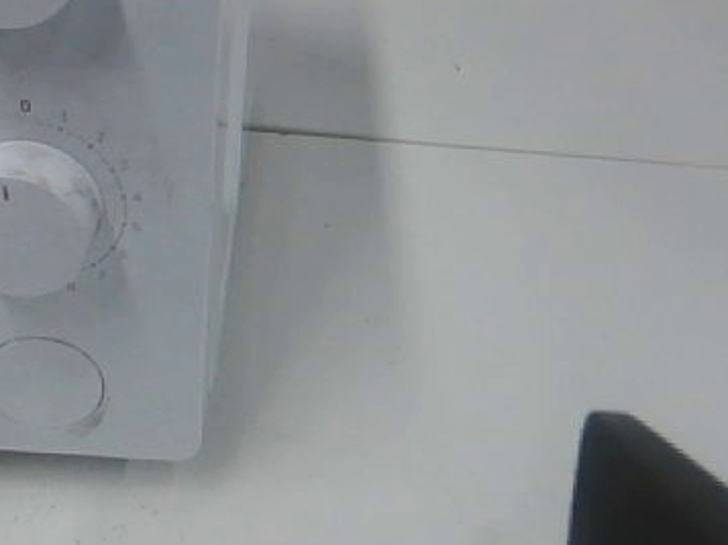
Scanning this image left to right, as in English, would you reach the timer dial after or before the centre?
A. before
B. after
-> A
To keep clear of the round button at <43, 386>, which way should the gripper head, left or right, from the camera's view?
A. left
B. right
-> B
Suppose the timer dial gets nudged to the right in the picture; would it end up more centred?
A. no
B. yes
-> B
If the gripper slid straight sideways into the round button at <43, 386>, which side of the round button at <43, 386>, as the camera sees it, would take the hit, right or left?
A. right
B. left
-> A
